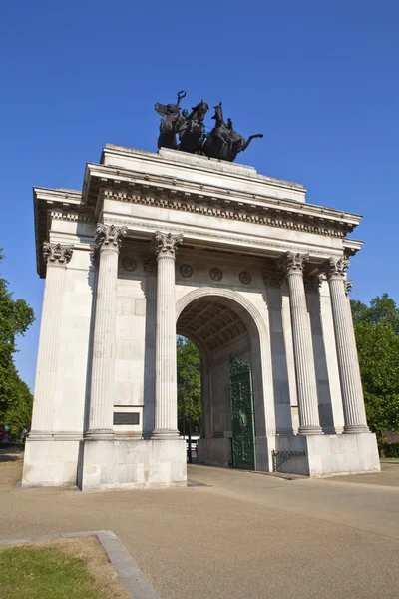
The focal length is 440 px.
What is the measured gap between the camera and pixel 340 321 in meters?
25.3

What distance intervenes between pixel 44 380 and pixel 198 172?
15.3 m

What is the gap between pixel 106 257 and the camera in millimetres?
21672

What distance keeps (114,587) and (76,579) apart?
0.61 meters

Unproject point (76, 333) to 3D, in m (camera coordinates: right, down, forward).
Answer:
(-6.43, 1.80, 23.19)

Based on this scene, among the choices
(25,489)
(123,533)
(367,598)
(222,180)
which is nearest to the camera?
(367,598)

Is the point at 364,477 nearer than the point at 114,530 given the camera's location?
No

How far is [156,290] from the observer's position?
2462 centimetres

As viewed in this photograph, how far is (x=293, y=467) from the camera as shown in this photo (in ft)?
73.3

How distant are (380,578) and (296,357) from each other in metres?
17.8

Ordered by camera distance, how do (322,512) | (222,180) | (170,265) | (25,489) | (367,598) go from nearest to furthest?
(367,598), (322,512), (25,489), (170,265), (222,180)

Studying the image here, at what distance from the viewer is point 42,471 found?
65.2 feet

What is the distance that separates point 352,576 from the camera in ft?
21.0

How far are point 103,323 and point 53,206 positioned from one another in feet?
26.4

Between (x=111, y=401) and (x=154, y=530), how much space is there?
10314 millimetres

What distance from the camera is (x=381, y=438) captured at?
130 feet

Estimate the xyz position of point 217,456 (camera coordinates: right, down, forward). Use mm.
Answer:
(1265, 10769, 30453)

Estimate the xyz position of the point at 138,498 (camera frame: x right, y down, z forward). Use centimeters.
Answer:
(-209, 678, 1512)

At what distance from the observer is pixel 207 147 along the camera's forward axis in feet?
101

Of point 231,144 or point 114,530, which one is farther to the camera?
point 231,144

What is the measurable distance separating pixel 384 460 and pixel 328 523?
27.1m

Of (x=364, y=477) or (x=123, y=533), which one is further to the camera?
(x=364, y=477)

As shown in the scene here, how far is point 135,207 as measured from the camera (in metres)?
22.7
